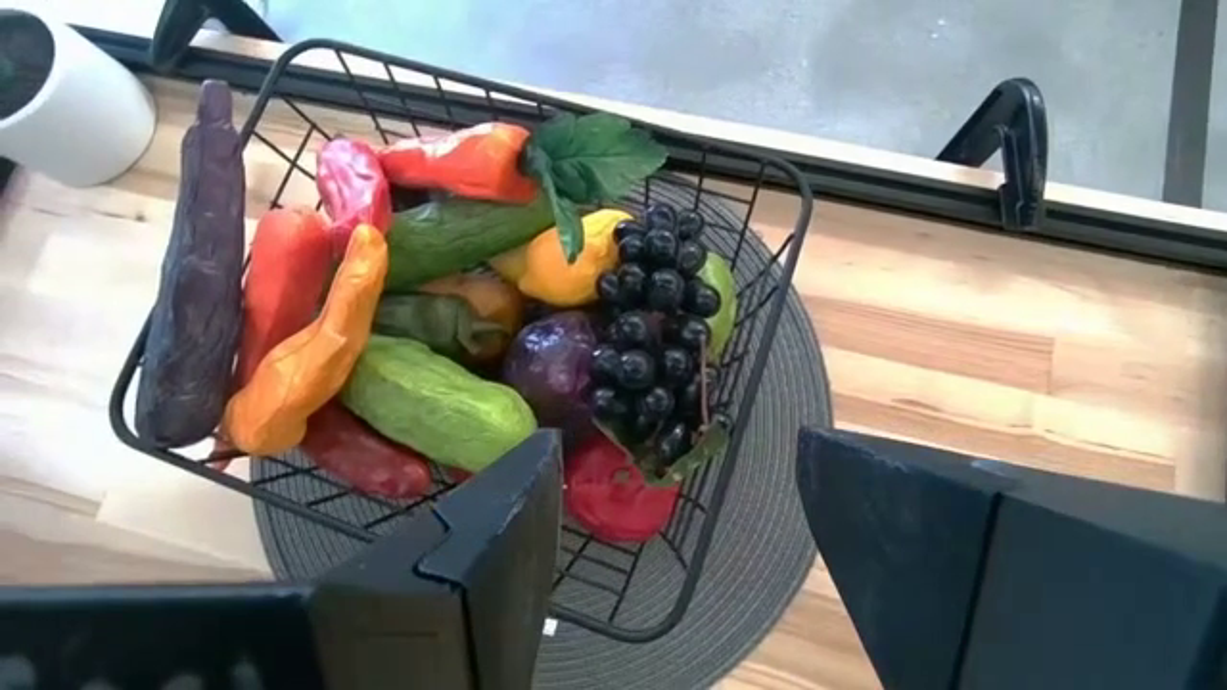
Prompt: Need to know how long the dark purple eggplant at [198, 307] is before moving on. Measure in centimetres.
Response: 16.4 cm

